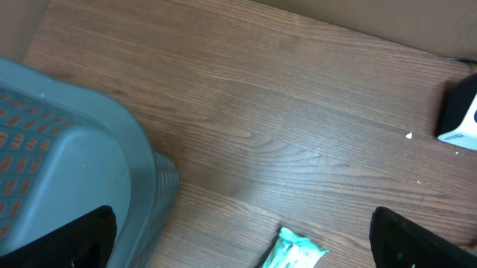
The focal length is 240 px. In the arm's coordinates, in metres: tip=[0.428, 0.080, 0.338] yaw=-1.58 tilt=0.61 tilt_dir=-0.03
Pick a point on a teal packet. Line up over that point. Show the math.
Teal packet: pixel (295, 253)
Where the gripper would land: (235, 181)
Error right in the image ≈ 0.098 m
Error up in the image ≈ -0.111 m
Image right, in the arm's axes = (cos(yaw), sin(yaw)) = (cos(-1.58), sin(-1.58)) = (-0.009, -1.000)
Image up, in the arm's axes = (-sin(yaw), cos(yaw)) = (1.000, -0.009)
Move = error right * image right + error up * image up = 0.098 * (-0.009, -1.000) + (-0.111) * (1.000, -0.009) = (-0.112, -0.097) m
Goal = tip + move = (0.428, 0.080) + (-0.112, -0.097) = (0.316, -0.017) m
Distance to move = sqrt((-0.112)^2 + (-0.097)^2) = 0.148 m
Lined up before the move (within 0.02 m)? 0.148 >= 0.02, so no
